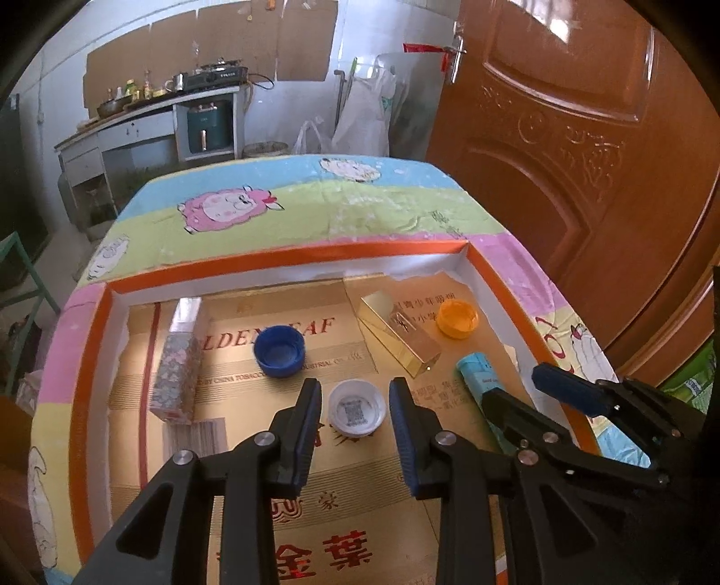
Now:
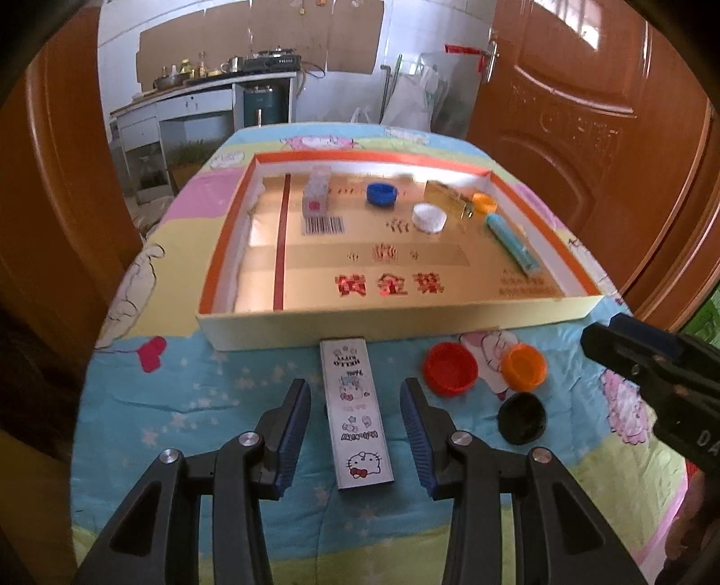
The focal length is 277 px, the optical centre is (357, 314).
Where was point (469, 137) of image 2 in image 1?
[432, 151]
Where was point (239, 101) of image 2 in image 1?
[182, 122]
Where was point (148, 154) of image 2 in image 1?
[96, 186]
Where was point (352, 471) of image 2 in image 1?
out of view
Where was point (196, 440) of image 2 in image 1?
out of view
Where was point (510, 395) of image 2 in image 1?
out of view
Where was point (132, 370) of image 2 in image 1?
out of view
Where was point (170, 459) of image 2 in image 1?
on the gripper
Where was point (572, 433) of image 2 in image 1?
out of view
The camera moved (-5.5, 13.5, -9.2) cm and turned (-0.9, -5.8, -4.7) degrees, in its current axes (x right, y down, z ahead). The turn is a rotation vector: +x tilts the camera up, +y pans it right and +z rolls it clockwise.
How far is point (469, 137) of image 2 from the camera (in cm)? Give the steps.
In image 1: (432, 151)
Lens distortion: too large to triangulate
Depth by eye ≈ 86.2 cm
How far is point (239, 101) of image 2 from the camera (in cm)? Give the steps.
In image 1: (182, 122)
Lens distortion: too large to triangulate
Depth by eye ≈ 110.5 cm
